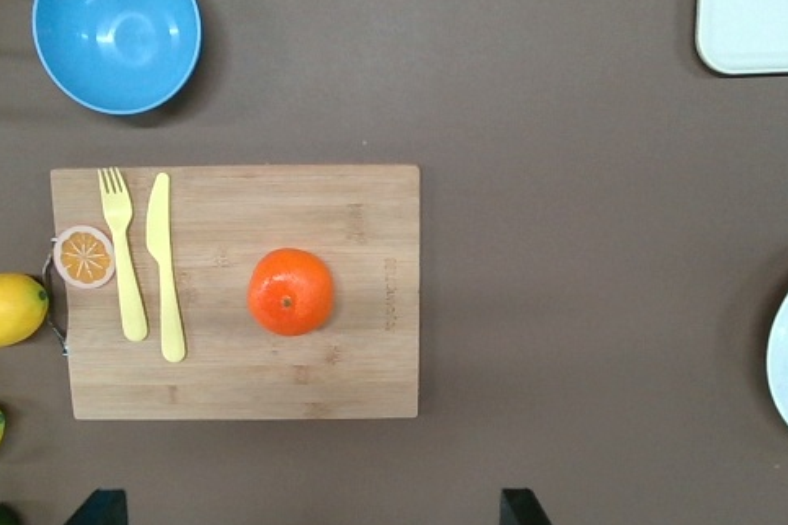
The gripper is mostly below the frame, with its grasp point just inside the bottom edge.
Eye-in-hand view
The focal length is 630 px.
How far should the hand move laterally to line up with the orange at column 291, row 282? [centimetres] The off-center distance of the orange at column 291, row 282 from the gripper centerline is 4.4 cm to the left.
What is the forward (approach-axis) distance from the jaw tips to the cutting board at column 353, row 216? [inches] The axial distance from the jaws to the cutting board at column 353, row 216 is 16.1 in.
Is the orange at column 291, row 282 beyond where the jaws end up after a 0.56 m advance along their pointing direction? No.
